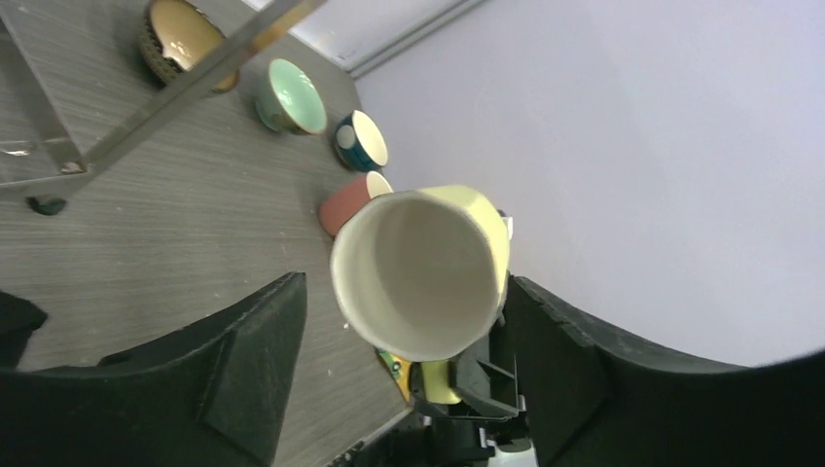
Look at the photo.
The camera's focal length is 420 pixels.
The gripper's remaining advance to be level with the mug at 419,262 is 5.4 centimeters.
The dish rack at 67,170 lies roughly 28.2 centimeters from the fingertips.
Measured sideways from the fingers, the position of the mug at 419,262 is 0.7 centimeters right.
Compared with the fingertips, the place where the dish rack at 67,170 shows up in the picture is higher.
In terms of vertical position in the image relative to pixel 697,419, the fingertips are further up.
